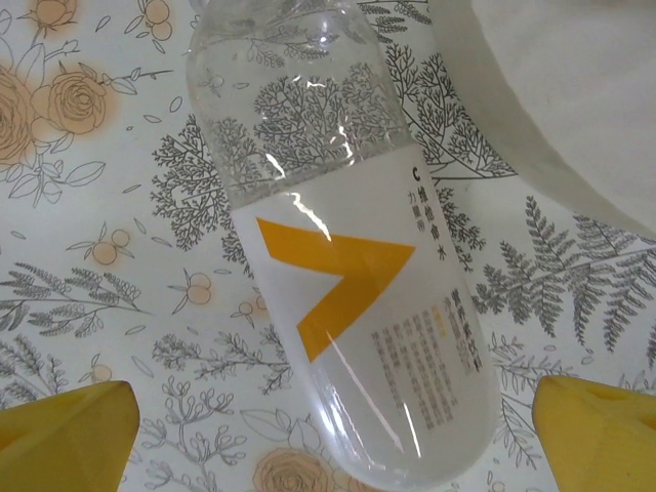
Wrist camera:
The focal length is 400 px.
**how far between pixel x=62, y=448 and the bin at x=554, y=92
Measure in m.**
That's roughly 0.187 metres.

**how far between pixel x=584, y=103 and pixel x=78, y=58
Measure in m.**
That's roughly 0.211 metres.

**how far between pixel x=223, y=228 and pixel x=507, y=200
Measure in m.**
That's roughly 0.122 metres.

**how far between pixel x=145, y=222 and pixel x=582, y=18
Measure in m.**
That's roughly 0.198 metres.

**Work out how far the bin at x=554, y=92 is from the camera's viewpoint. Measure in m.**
Roughly 0.156 metres from the viewpoint.

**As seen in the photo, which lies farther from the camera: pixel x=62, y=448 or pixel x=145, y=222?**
It would be pixel x=145, y=222.

